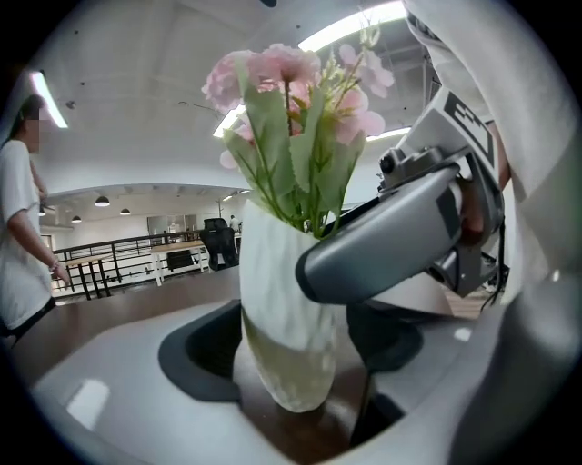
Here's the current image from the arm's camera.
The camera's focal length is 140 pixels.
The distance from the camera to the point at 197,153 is 2.75 metres.
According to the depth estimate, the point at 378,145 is 3.65 metres from the camera.
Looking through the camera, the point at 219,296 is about 0.36 metres away.
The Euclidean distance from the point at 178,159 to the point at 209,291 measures 3.71 metres.
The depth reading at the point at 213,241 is 1.69 metres.
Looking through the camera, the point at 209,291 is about 0.39 metres away.
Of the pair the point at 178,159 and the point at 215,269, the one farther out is the point at 178,159.
